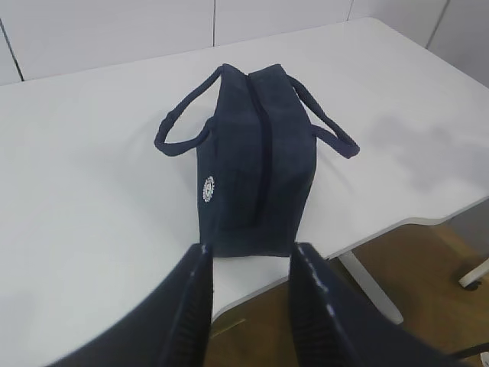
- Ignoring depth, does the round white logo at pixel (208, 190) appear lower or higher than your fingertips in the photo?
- The round white logo at pixel (208, 190) is higher in the photo.
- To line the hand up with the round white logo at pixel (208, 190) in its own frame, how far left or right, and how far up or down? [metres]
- It's 0.051 metres left and 0.125 metres down in the gripper's frame.
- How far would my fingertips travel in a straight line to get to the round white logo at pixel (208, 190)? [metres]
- Distance is 0.367 metres.
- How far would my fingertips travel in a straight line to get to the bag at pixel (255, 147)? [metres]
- Distance is 0.273 metres.
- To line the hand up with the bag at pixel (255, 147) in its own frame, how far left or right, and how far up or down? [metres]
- The sideways and vertical offset from the gripper's axis to the bag at pixel (255, 147) is 0.007 metres right and 0.043 metres down.
